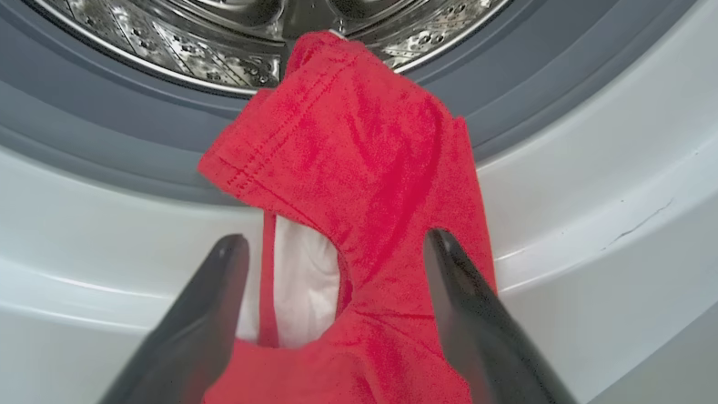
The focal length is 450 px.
### In the actual world, the surface at (x=60, y=362) is how far from the surface at (x=105, y=134)?
A: 14.5 cm
B: 21.4 cm
A

### Which is the more faraway one, the surface at (x=208, y=202) or the surface at (x=41, y=87)?
A: the surface at (x=208, y=202)
B: the surface at (x=41, y=87)
A

### 7 cm: is the surface at (x=13, y=146) farther than that from the camera?
A: Yes
B: No
A

### Tell me: the surface at (x=60, y=362) or the surface at (x=105, y=134), which is nearer the camera?
A: the surface at (x=105, y=134)
B: the surface at (x=60, y=362)
A

### What's the camera depth reading for the surface at (x=426, y=365)?
A: 18.2 cm
B: 4.4 cm
C: 2.2 cm
D: 9.0 cm
A

### Taking depth into account, what's the distance between the surface at (x=208, y=202) and the surface at (x=41, y=87)?
A: 7.3 cm
B: 4.8 cm
C: 11.1 cm
A

### So how far is the surface at (x=13, y=146) from the surface at (x=172, y=175)?
A: 9.8 cm
B: 5.4 cm
B

